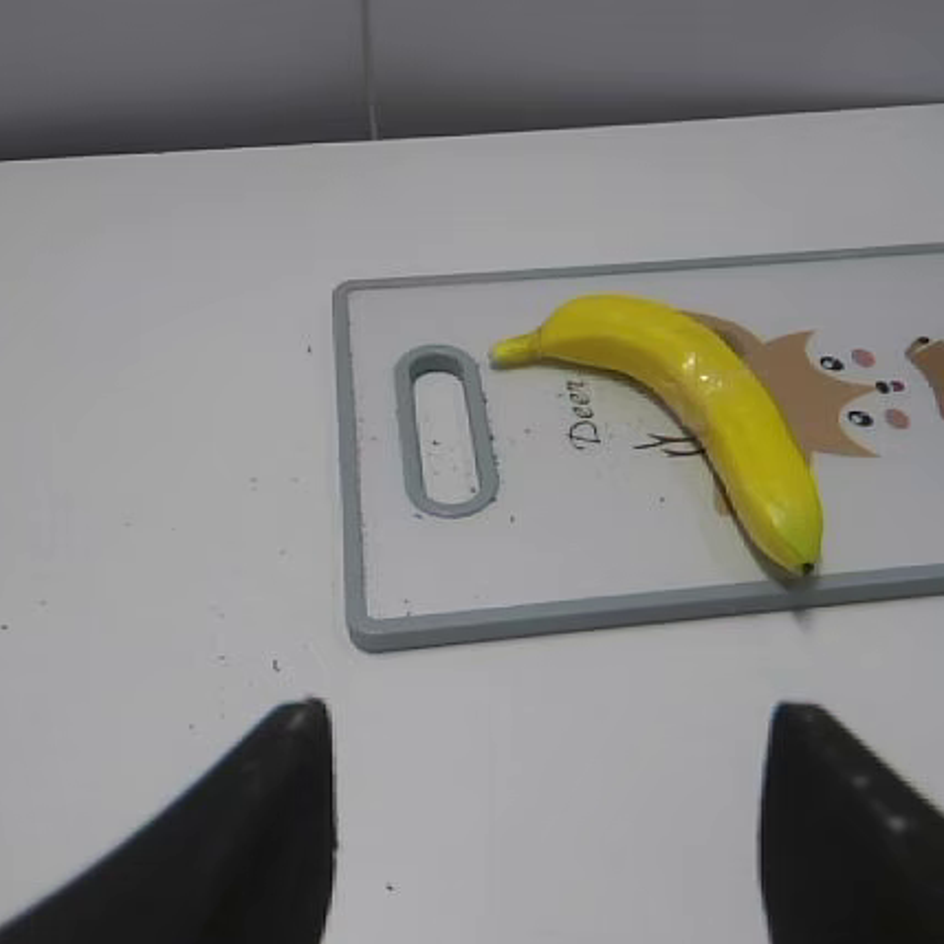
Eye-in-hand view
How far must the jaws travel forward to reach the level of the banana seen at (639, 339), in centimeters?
37.2 cm.

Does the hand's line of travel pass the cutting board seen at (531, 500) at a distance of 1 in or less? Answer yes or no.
No.

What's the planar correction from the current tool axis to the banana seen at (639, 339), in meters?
Right 0.046 m and down 0.038 m.

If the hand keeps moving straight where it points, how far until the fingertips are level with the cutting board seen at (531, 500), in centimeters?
31.8 cm.

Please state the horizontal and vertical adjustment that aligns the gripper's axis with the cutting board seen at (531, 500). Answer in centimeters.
Left 0.1 cm and down 9.4 cm.

